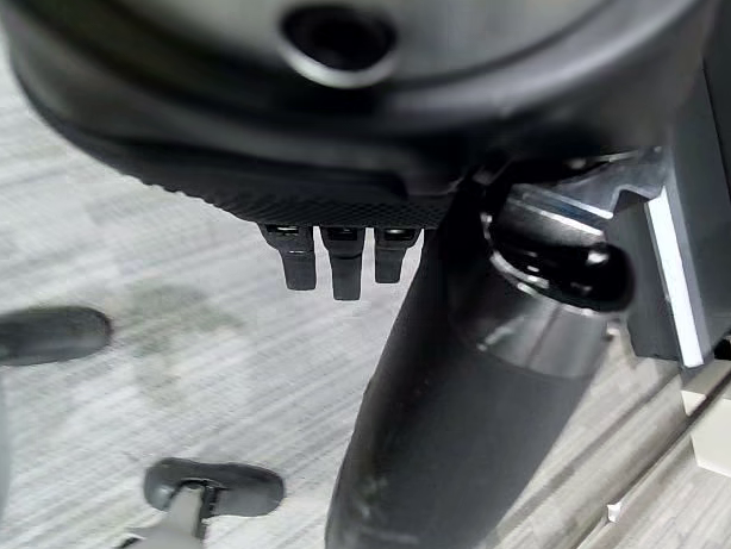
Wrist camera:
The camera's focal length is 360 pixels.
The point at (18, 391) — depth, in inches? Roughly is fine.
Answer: The point at (18, 391) sits about 19 in away.
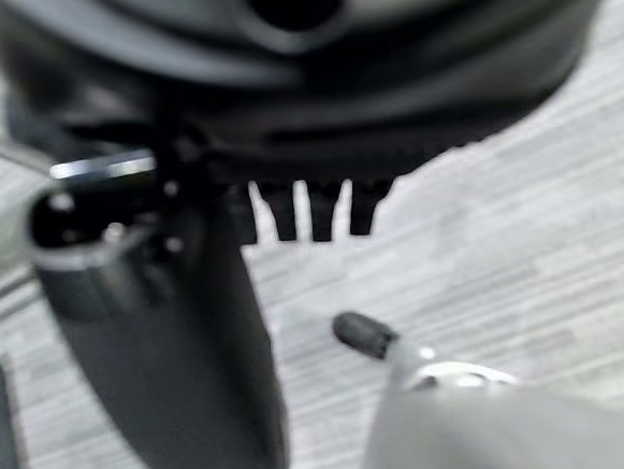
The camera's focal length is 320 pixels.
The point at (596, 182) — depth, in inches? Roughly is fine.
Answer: The point at (596, 182) sits about 22 in away.
